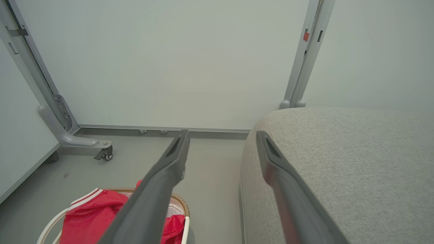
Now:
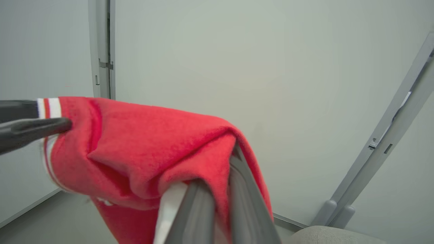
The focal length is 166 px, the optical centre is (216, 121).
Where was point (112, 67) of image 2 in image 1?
[26, 33]
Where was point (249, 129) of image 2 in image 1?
[196, 55]
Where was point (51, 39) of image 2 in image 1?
out of view
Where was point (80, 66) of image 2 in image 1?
out of view
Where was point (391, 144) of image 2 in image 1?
[321, 31]
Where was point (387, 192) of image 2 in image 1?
[327, 77]
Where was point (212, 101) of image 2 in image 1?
[150, 36]
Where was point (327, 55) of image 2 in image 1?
out of view
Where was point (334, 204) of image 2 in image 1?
[288, 103]
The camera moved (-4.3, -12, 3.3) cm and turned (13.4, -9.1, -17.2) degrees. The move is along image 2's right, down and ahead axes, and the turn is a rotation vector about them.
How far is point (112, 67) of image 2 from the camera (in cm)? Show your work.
Same point in image 1: (26, 33)
Lens distortion: too large to triangulate
Estimated depth ≈ 68.5 cm
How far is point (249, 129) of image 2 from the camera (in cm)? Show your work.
Same point in image 1: (196, 55)
Lens distortion: small
Without the rotation = (196, 55) rotated by (-13.4, 9.1, 17.2) degrees = (236, 97)
Disparity in y = 97 - 129 = -32 px
Pixels from centre = 97 - 121 = -24 px
Depth = (focal length * move down - pixels from centre * move ahead) / disparity = (166 * (-12) - (-24) * 3.3) / (-32) = (-1992 - (-79.2)) / (-32) = -1912.8 / (-32) = 59.8 cm
